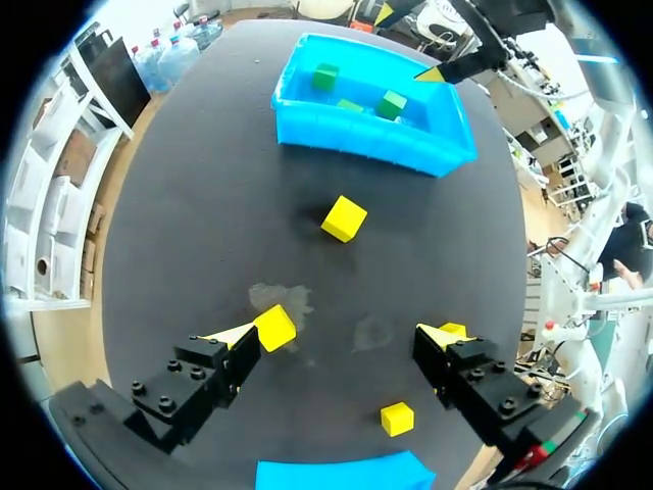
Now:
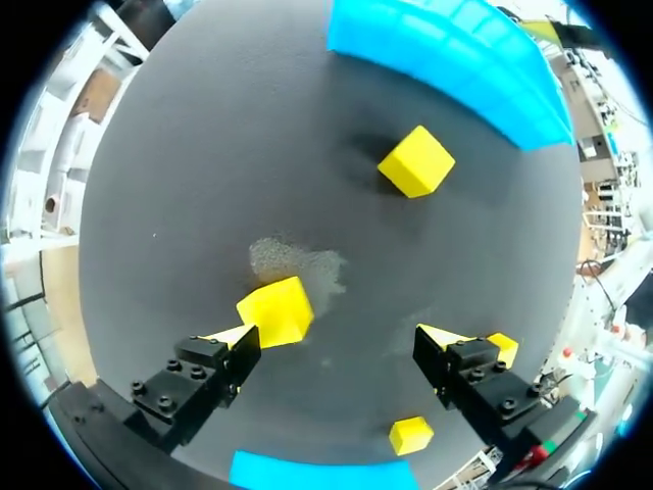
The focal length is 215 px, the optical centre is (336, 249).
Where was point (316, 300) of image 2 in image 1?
[295, 319]
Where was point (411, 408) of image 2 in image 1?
[393, 395]
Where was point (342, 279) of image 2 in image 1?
[310, 302]
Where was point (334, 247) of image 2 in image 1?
[300, 283]
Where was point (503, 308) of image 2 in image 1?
[446, 302]
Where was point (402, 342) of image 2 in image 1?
[363, 340]
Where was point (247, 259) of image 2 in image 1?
[247, 298]
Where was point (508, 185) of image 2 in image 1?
[426, 210]
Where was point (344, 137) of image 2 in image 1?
[296, 211]
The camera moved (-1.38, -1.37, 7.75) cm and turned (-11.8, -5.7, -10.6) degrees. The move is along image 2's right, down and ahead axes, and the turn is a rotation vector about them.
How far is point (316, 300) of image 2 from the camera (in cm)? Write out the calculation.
Same point in image 1: (295, 319)
Lens distortion: small
Corrected for the turn = (295, 319) rotated by (11.8, 5.7, 10.6) degrees = (310, 266)
Shift in y = 266 - 300 = -34 px
Pixels from centre = 266 - 249 = 17 px
Depth = (focal length * move down - pixels from centre * move ahead) / shift = (215 * (-1.37) - 17 * 7.75) / (-34) = (-294.55 - 131.75) / (-34) = -426.3 / (-34) = 12.5 cm
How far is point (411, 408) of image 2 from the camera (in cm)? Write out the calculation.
Same point in image 1: (393, 395)
Lens distortion: too large to triangulate
Depth: about 15.6 cm
